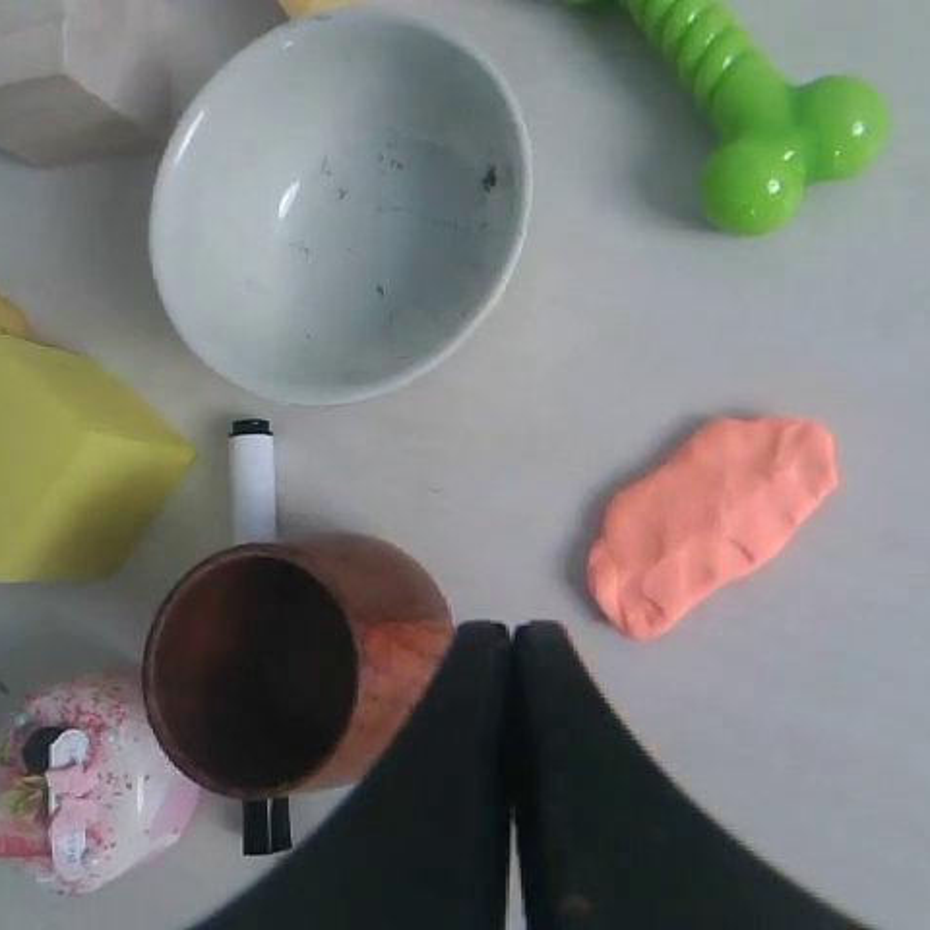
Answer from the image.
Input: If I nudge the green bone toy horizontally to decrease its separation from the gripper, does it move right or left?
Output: left
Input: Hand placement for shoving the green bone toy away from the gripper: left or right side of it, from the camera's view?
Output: left
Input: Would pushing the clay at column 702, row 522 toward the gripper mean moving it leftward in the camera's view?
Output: yes
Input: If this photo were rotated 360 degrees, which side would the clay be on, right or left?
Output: right
